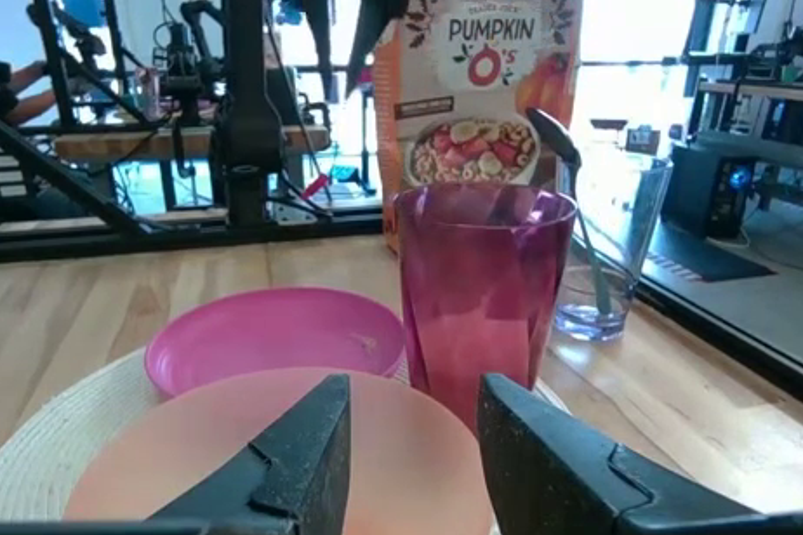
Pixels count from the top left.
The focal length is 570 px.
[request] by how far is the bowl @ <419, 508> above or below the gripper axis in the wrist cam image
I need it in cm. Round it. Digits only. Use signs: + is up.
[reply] -13
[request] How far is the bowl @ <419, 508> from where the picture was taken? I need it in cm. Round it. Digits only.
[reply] 27
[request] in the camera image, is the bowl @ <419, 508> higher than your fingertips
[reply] no
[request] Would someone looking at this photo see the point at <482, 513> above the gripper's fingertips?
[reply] no
